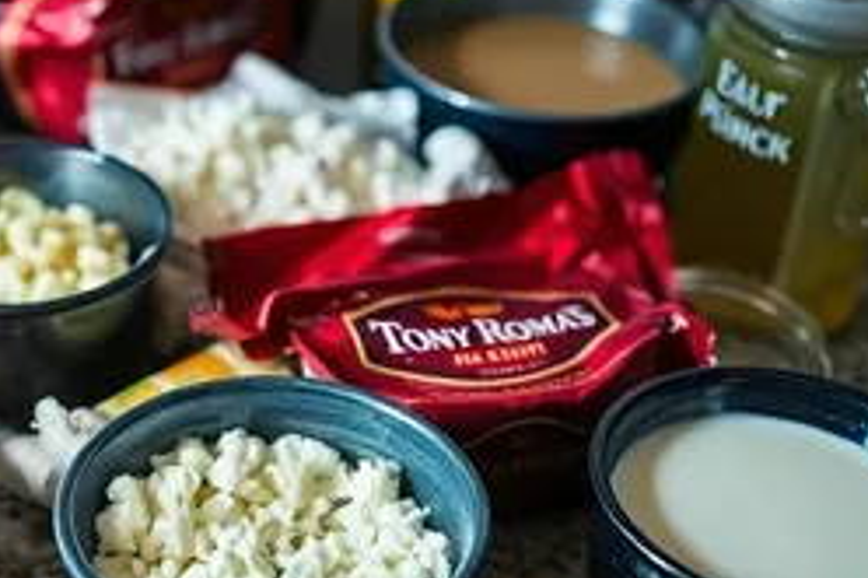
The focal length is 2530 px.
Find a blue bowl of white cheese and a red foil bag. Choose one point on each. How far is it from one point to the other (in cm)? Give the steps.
Blue bowl of white cheese: pixel (278, 555), depth ≈ 72.3 cm
Red foil bag: pixel (481, 313), depth ≈ 80.1 cm
Gap in the image plane ≈ 9.7 cm
Depth gap = 80.1 - 72.3 = 7.8 cm
Distance = √(gap in the image plane² + depth gap²) = √(9.7² + 7.8²) = 12.4 cm
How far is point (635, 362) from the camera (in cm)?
78.3
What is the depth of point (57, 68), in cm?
92.8
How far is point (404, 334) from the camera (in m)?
0.79
